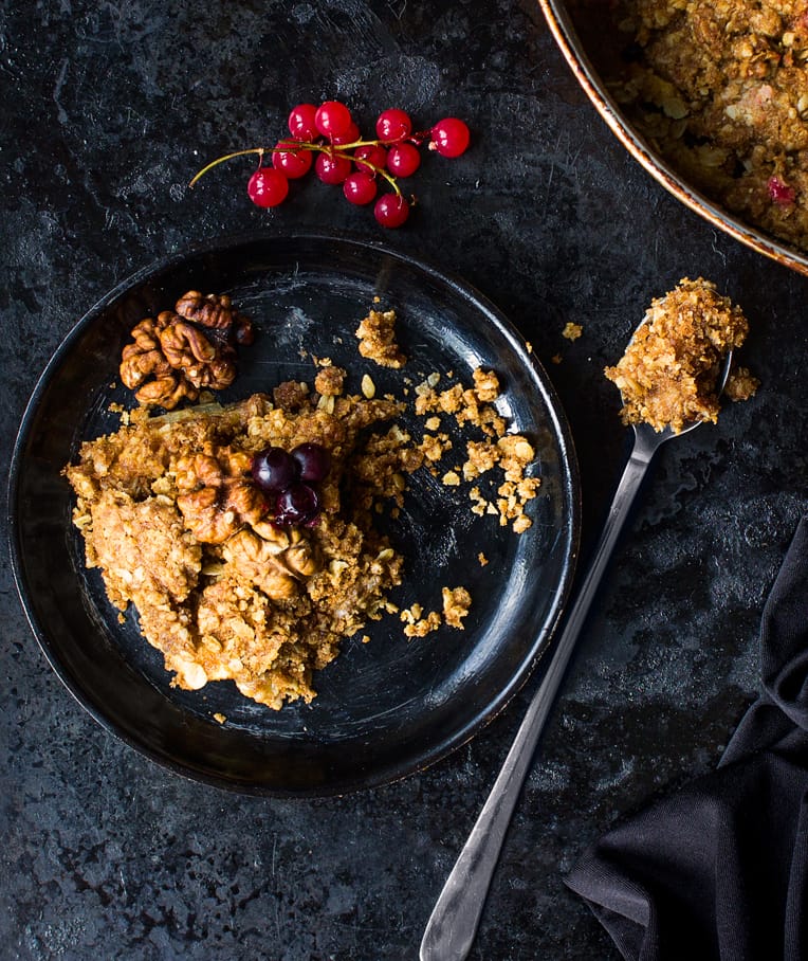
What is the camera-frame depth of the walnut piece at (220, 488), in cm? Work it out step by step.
Opposite edges: (204, 444), (233, 535)
Actual size across the view ≈ 2.5 cm
Size in pixels = √((233 − 204)² + (535 − 444)²) = 96 px
Focal length ≈ 1570 px
Distance = focal length × actual size / size in pixels = 1570 × 2.5 / 96 = 40.9 cm
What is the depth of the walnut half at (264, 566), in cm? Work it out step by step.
Opposite edges: (229, 538), (297, 592)
Actual size across the view ≈ 2.3 cm
Size in pixels = √((297 − 229)² + (592 − 538)²) = 87 px
Distance = focal length × actual size / size in pixels = 1570 × 2.3 / 87 = 41.5 cm
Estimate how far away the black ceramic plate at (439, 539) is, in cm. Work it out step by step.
Opposite edges: (7, 506), (580, 506)
Actual size across the view ≈ 15.9 cm
Size in pixels = 580 − 7 = 573 px
Distance = focal length × actual size / size in pixels = 1570 × 15.9 / 573 = 43.6 cm
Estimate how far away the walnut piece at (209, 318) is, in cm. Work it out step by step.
Opposite edges: (177, 300), (253, 338)
Actual size across the view ≈ 2.3 cm
Size in pixels = √((253 − 177)² + (338 − 300)²) = 85 px
Distance = focal length × actual size / size in pixels = 1570 × 2.3 / 85 = 42.5 cm
